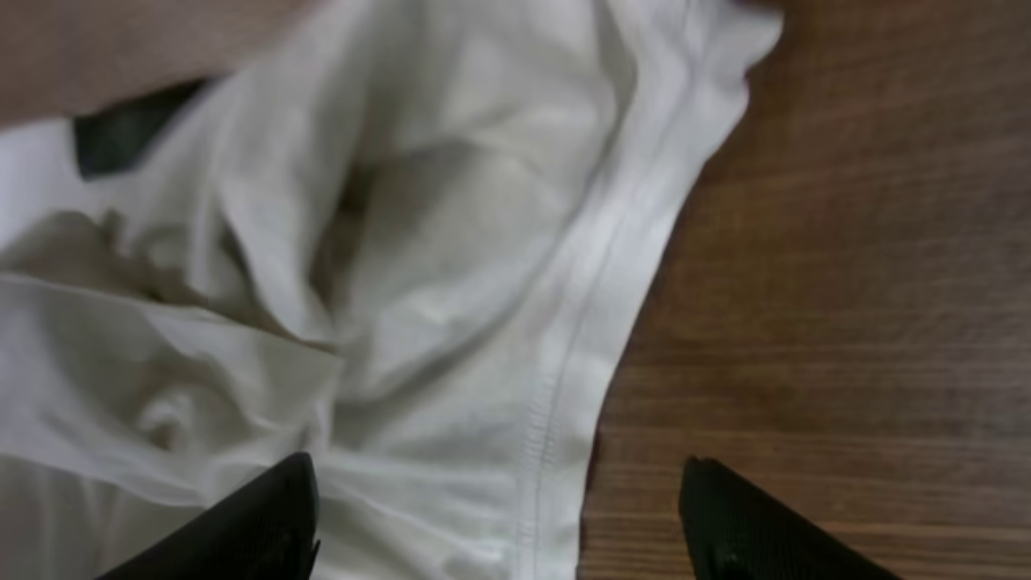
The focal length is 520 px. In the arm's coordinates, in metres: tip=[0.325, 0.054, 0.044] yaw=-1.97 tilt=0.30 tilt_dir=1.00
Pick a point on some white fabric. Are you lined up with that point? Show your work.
White fabric: at (348, 295)
Spot straight below the gripper: (569, 346)
Offset right in the image ≈ -0.058 m
Offset up in the image ≈ 0.014 m
Image right, in the arm's axes = (cos(yaw), sin(yaw)) = (cos(-1.97), sin(-1.97)) = (-0.389, -0.921)
Image up, in the arm's axes = (-sin(yaw), cos(yaw)) = (0.921, -0.389)
Move = offset right × image right + offset up × image up = -0.058 × (-0.389, -0.921) + 0.014 × (0.921, -0.389) = (0.035, 0.048) m
Goal = tip + move = (0.325, 0.054) + (0.035, 0.048) = (0.360, 0.102) m
Length of the move = √(0.035² + 0.048²) = 0.059 m
Lined up (within 0.02 m)? 0.059 ≥ 0.02, so no
